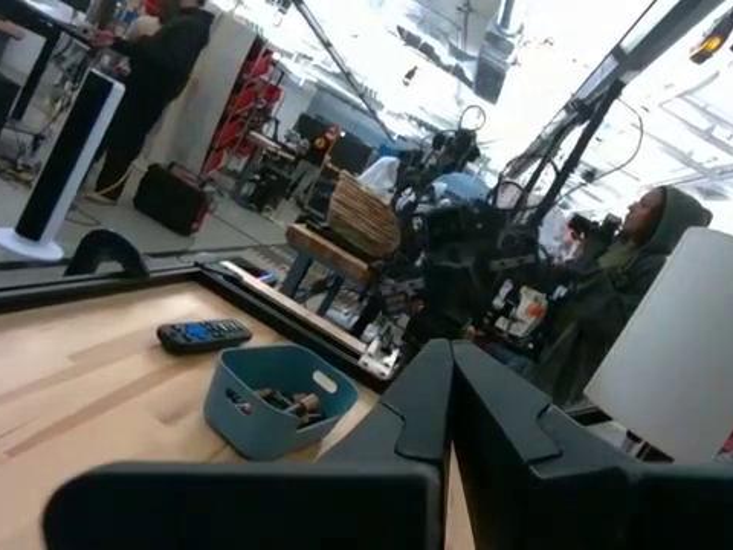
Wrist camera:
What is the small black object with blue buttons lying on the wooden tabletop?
It is a remote control.
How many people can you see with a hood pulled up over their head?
One person.
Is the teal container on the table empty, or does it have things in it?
It has some small items in it.
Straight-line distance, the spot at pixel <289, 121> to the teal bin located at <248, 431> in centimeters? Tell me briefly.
My estimate is 538 cm.
